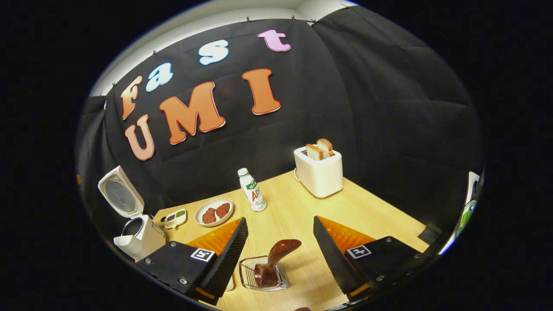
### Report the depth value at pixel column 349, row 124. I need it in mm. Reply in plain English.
The camera depth at pixel column 349, row 124 is 862 mm.

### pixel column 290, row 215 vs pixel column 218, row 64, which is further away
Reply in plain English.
Comparing pixel column 290, row 215 with pixel column 218, row 64, the object at greater depth is pixel column 218, row 64.

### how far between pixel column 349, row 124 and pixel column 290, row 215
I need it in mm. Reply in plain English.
As the crow flies, pixel column 349, row 124 to pixel column 290, row 215 is 804 mm.

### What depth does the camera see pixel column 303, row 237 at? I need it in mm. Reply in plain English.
In camera coordinates, pixel column 303, row 237 has a depth of 302 mm.

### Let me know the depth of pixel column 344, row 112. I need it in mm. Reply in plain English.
Pixel column 344, row 112 lies at roughly 831 mm from the camera.

